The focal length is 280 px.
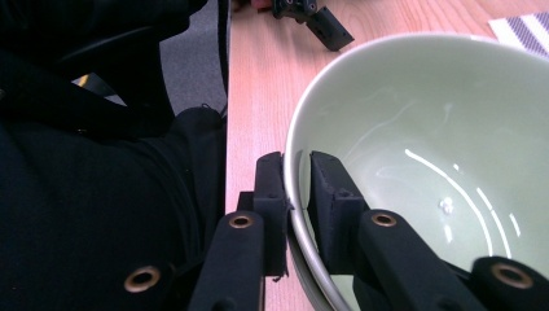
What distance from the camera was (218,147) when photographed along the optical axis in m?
0.305

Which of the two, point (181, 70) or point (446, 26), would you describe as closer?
point (446, 26)

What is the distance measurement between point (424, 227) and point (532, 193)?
4.2 centimetres

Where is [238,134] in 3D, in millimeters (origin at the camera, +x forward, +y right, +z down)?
(237, -30, -18)

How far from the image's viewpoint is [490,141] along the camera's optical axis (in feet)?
0.374

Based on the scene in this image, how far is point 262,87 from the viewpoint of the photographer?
0.259 metres

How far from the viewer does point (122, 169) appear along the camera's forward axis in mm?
259

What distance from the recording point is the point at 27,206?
0.593ft

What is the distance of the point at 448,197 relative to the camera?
0.132 meters

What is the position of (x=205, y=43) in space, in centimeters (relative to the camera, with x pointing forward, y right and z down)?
(135.2, -33.1, -53.8)

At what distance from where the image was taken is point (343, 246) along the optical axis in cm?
6.8

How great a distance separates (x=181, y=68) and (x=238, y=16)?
1.076 m

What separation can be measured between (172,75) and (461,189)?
1330 millimetres

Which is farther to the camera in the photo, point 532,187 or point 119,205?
point 119,205

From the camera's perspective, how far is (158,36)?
338 mm

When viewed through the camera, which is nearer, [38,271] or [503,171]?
[503,171]

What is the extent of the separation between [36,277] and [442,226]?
0.227 metres

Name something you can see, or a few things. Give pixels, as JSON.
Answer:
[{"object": "bowl", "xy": [420, 148]}]
